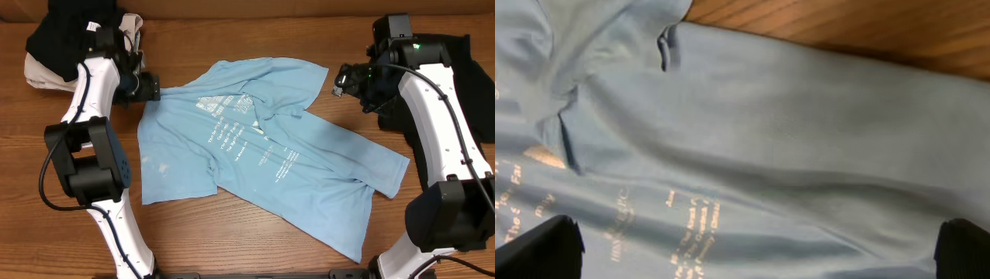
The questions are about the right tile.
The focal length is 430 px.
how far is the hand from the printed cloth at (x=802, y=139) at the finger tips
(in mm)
180

